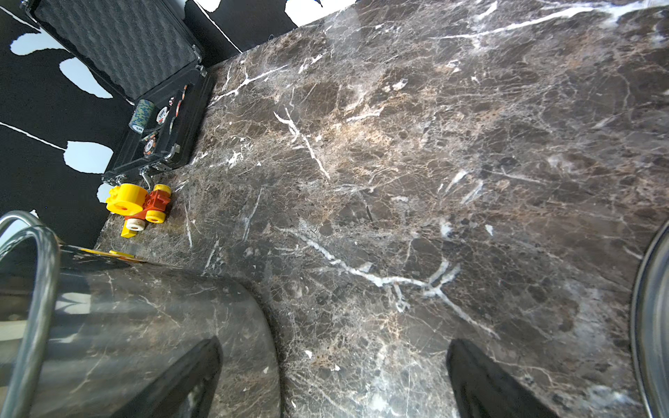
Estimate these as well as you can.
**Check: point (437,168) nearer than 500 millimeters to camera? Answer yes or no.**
Yes.

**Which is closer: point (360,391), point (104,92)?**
Point (360,391).

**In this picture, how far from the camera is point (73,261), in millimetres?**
151 millimeters.

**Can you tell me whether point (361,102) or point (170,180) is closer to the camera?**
Point (361,102).

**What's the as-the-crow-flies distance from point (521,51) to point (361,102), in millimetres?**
154 millimeters.

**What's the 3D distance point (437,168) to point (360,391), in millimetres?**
188 millimeters.

